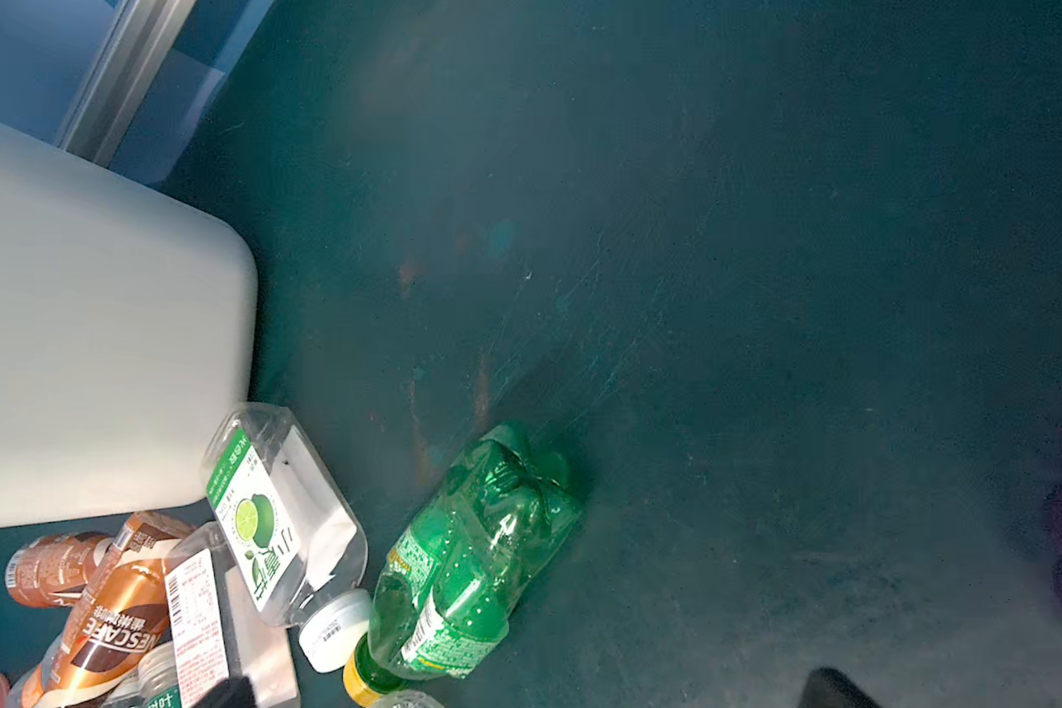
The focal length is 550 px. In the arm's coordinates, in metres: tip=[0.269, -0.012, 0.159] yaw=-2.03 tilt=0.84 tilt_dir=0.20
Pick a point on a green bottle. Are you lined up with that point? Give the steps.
Green bottle: pixel (470, 564)
Spot straight below the gripper: (721, 577)
Error right in the image ~ -0.088 m
Error up in the image ~ 0.004 m
Image right, in the arm's axes = (cos(yaw), sin(yaw)) = (cos(-2.03), sin(-2.03)) = (-0.443, -0.896)
Image up, in the arm's axes = (-sin(yaw), cos(yaw)) = (0.896, -0.443)
Move = error right * image right + error up * image up = -0.088 * (-0.443, -0.896) + 0.004 * (0.896, -0.443) = (0.043, 0.077) m
Target = tip + move = (0.269, -0.012) + (0.043, 0.077) = (0.312, 0.065) m
Distance to move = sqrt(0.043**2 + 0.077**2) = 0.088 m
Lined up (within 0.02 m)? 0.088 >= 0.02, so no
